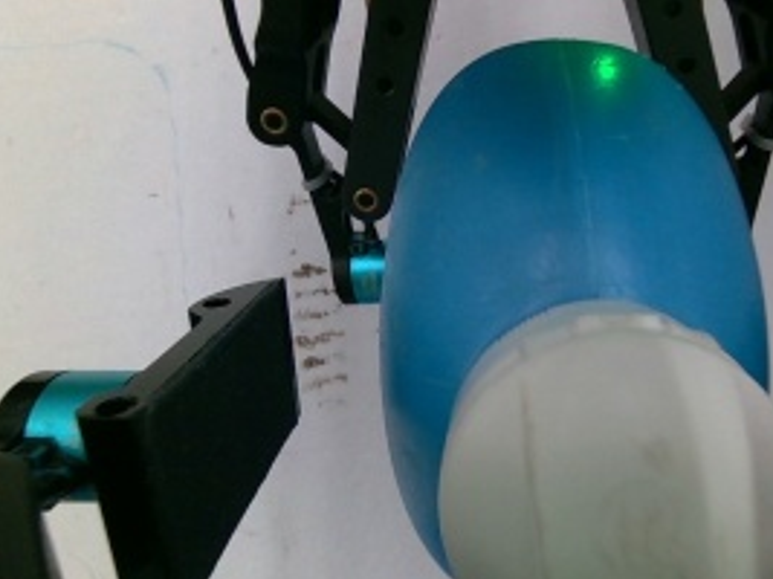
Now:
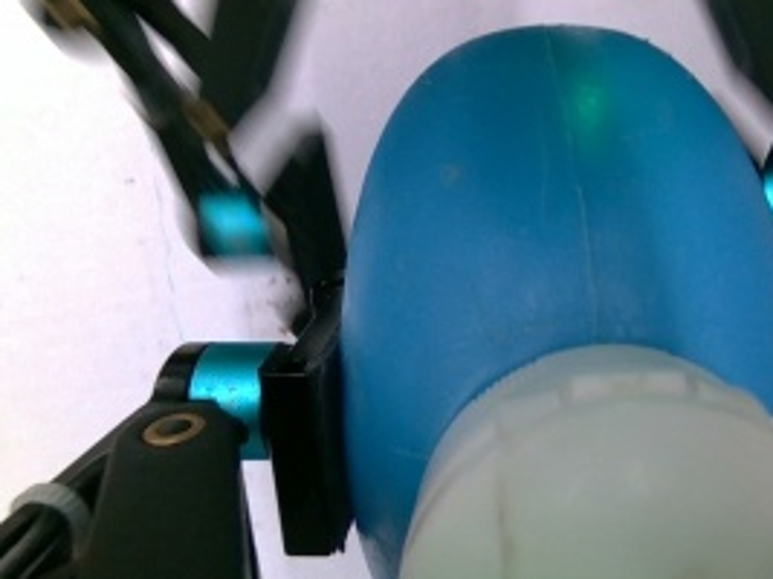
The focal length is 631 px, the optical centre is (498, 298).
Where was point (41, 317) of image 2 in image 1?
[57, 321]
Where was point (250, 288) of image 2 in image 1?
hidden
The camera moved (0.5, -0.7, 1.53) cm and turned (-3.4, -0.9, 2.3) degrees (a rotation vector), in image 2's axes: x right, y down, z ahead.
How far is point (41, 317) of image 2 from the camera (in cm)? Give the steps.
In image 1: (57, 321)
Lens distortion: small
Corrected for the turn = (57, 321) rotated by (3.4, 0.9, -2.3) degrees = (73, 301)
Shift in x = 73 - 41 = 32 px
Pixels from centre = 73 - 498 = -425 px
Depth = (focal length * move right - pixels from centre * move ahead) / shift = (631 * 0.5 - (-425) * 1.53) / 32 = (315.5 - (-650.25)) / 32 = 965.75 / 32 = 30.2 cm
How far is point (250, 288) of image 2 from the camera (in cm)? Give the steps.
In image 1: hidden, so can't triangulate
Depth ~ 29.6 cm
